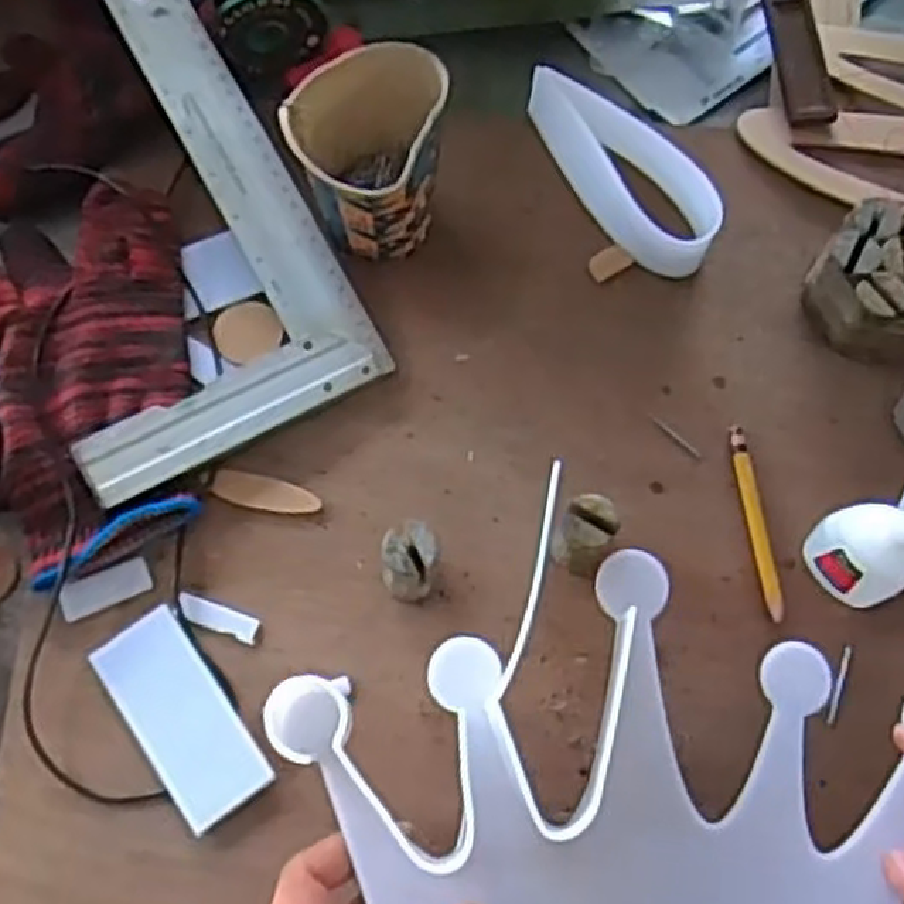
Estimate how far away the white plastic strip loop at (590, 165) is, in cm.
58.1
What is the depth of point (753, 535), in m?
0.527
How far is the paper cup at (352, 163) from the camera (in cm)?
53.6
